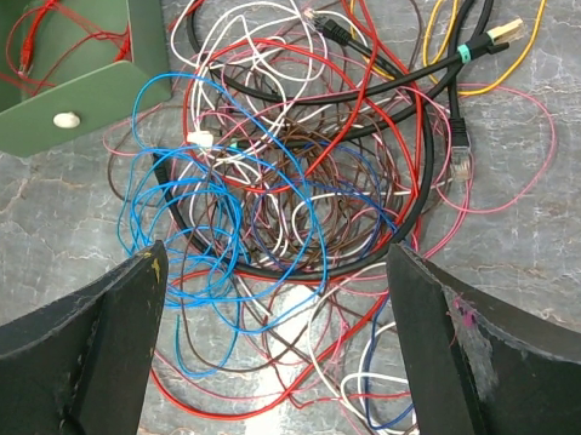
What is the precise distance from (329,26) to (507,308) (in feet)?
1.025

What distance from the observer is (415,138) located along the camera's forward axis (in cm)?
33.6

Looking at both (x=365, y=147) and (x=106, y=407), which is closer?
(x=106, y=407)

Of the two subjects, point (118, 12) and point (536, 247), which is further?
point (118, 12)

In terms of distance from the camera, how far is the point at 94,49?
470 millimetres

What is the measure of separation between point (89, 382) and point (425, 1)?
36.6 cm

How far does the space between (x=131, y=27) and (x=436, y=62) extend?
0.807ft

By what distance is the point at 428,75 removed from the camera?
1.137ft

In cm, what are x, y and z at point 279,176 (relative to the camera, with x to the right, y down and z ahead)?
(-0.8, -3.2, 36.0)

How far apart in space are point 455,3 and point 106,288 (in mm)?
342

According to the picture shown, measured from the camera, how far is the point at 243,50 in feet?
1.321

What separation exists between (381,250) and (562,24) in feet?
0.668

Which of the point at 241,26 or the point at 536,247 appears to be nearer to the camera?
the point at 536,247

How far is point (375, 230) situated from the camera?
1.074 feet

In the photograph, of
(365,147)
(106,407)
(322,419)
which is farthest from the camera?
(365,147)

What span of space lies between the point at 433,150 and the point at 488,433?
10.31 inches

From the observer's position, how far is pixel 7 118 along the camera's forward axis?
40.1 cm

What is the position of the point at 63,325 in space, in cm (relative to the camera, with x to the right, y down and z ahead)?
(-4.1, 2.0, 8.7)

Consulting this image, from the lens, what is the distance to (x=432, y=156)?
31.9 cm

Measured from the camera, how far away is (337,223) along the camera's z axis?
33.8 centimetres

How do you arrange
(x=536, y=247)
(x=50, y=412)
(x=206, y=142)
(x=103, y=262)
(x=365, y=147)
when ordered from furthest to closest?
(x=103, y=262) > (x=206, y=142) > (x=365, y=147) > (x=536, y=247) > (x=50, y=412)

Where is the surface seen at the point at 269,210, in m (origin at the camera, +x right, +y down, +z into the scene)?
(-0.016, -0.006, 0.358)

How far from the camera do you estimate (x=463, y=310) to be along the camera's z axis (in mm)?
93
